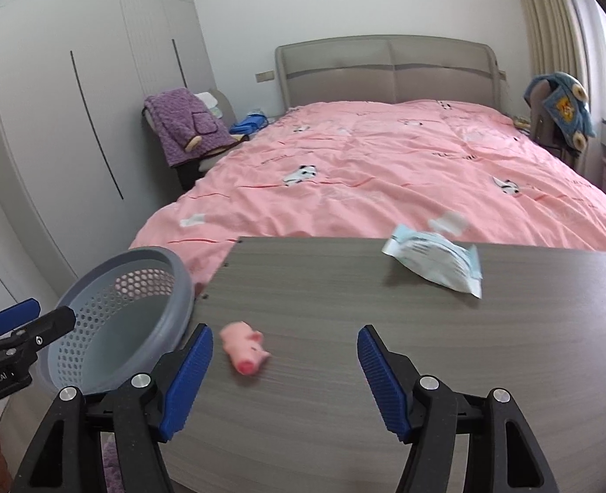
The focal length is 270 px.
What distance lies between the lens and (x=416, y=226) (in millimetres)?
464

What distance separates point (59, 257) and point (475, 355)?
147.4 cm

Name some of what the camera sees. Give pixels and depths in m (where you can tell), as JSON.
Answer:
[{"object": "worktop", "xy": [416, 360]}, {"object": "pink pig toy", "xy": [245, 348], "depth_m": 0.196}]

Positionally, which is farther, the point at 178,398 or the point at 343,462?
the point at 343,462

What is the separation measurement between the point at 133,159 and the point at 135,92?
0.468 m

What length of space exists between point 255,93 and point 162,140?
1.313 meters

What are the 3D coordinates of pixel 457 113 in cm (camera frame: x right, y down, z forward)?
(101.4, -86.9, 138.6)

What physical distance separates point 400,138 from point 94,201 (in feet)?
4.810

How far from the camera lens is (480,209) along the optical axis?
1.471 ft

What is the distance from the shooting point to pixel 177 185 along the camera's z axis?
175.7 cm

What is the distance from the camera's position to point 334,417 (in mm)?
168

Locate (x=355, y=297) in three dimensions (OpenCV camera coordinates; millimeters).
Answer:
(53, 50, 260)

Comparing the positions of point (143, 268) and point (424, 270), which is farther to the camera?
point (143, 268)

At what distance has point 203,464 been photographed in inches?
5.60

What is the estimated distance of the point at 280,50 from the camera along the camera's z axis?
71.48 inches

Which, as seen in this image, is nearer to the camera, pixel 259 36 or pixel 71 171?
pixel 71 171

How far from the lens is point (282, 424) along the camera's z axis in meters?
0.169

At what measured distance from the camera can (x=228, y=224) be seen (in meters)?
0.566
